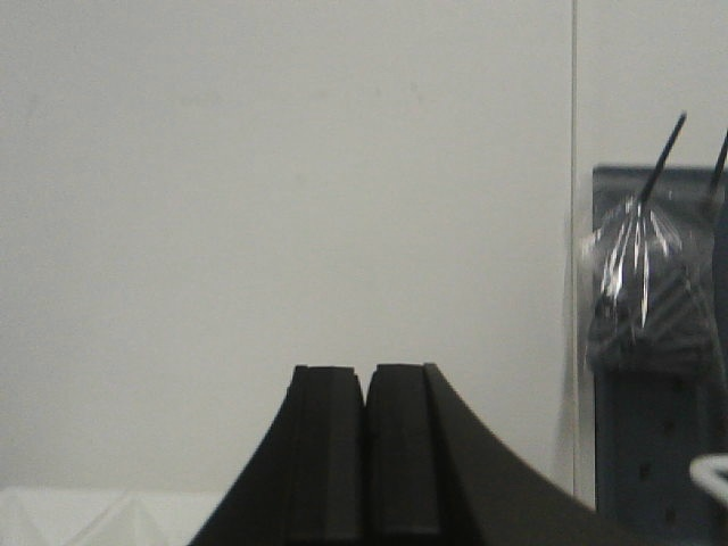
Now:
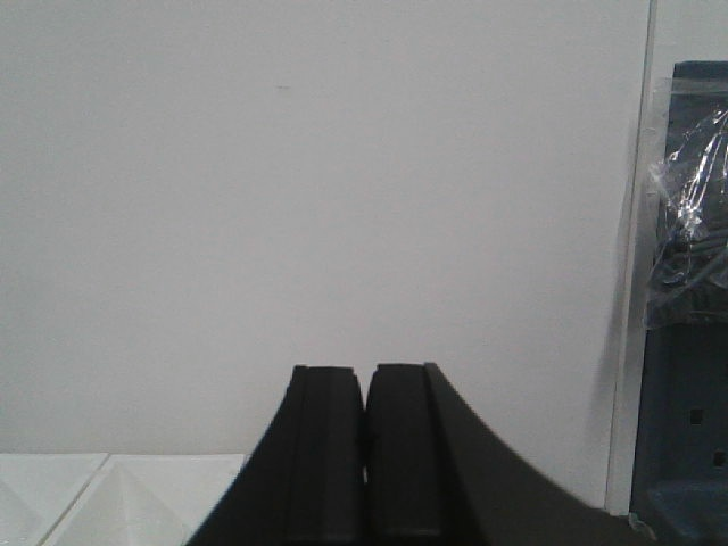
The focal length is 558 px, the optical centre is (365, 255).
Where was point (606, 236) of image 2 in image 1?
[553, 303]
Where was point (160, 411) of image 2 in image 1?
[172, 456]
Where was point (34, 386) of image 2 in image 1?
[63, 430]
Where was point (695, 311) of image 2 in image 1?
[625, 355]
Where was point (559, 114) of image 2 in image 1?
[508, 207]
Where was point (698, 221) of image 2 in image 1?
[620, 284]
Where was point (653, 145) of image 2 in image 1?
[583, 228]
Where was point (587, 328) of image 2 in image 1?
[545, 382]
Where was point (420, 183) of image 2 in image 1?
[401, 258]
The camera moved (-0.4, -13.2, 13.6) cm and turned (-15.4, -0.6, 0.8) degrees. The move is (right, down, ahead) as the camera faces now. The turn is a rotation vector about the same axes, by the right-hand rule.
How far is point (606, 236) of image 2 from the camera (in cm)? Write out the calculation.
Match in image 1: (553, 303)
Lens distortion: small
Without the rotation = (553, 303) rotated by (15.4, 0.6, -0.8) degrees = (562, 149)
Disparity in y = 149 - 236 = -87 px
Pixels from centre = 149 - 255 = -106 px
Depth = (focal length × move down - pixels from centre × move ahead) / disparity = (558 × (-13.2) - (-106) × 13.6) / (-87) = (-7365.6 - (-1441.6)) / (-87) = -5924 / (-87) = 68.1 cm
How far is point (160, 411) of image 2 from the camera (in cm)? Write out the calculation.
Match in image 1: (172, 456)
Lens distortion: small
Without the rotation = (172, 456) rotated by (15.4, 0.6, -0.8) degrees = (191, 300)
Disparity in y = 300 - 411 = -111 px
Pixels from centre = 300 - 255 = 45 px
Depth = (focal length × move down - pixels from centre × move ahead) / disparity = (558 × (-13.2) - 45 × 13.6) / (-111) = (-7365.6 - 612) / (-111) = -7977.6 / (-111) = 71.9 cm
